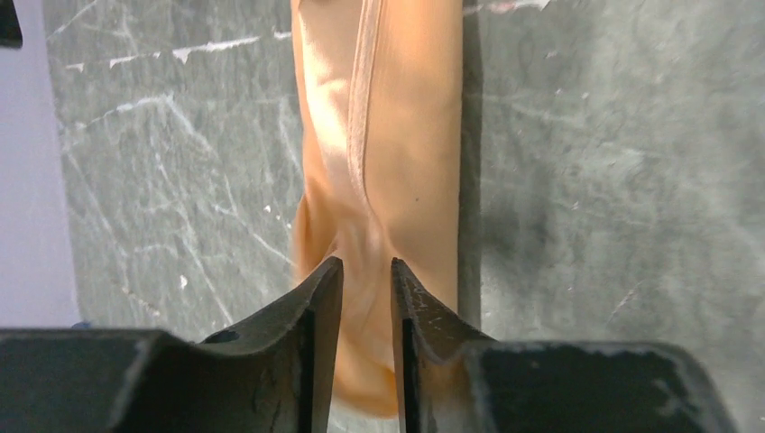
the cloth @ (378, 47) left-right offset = 0.4 centimeters to the right
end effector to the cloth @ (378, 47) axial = 7.0 centimeters
